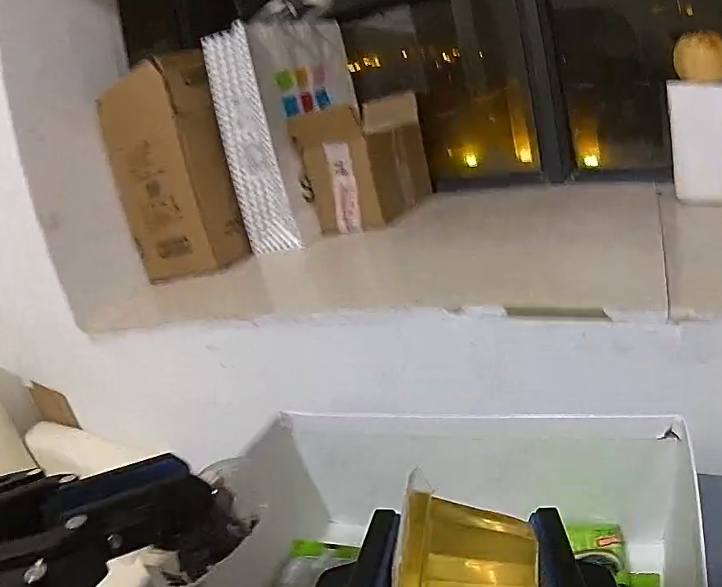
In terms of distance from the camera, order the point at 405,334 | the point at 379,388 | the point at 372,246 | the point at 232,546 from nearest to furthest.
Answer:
the point at 232,546 < the point at 405,334 < the point at 379,388 < the point at 372,246

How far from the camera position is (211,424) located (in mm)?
727

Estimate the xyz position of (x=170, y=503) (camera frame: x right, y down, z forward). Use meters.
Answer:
(-0.066, 0.065, 0.150)

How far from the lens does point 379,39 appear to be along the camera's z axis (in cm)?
95.6

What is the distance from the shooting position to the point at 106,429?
96.3 cm

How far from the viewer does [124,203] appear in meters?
0.915

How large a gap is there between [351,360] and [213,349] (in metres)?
0.217

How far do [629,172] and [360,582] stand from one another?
908 mm

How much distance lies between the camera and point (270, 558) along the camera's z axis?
1.107ft

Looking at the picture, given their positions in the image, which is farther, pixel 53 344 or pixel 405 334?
pixel 53 344

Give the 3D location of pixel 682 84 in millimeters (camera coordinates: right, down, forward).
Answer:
(418, -317, 560)

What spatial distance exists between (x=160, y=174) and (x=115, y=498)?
31.29 inches

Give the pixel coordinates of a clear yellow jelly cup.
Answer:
(462, 575)

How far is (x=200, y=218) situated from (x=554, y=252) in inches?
22.48

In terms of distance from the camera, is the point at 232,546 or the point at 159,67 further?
the point at 159,67

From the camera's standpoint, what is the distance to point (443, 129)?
96.7 cm

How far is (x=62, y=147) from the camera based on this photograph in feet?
2.634

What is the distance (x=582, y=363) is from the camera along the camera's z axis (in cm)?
40.2

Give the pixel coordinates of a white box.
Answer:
(685,509)
